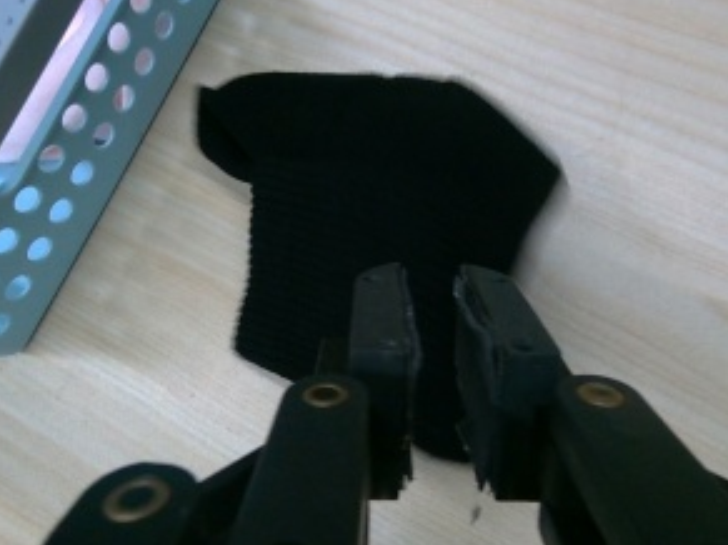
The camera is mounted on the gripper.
**Question:** Compute the depth of the black sock @ [379, 201] in camera coordinates. Answer in cm. Round it. Number only.
**Answer:** 19

**Question:** What distance separates pixel [519, 228] from the camera (cm)? Round it. Number only.
**Answer:** 19

**Question:** How far into the scene is pixel [529, 61], counting from the camera (cm)? Round it. Number only.
**Answer:** 19

**Question:** depth of pixel [504, 513]
Answer in cm. Round it. Number only.
**Answer:** 18

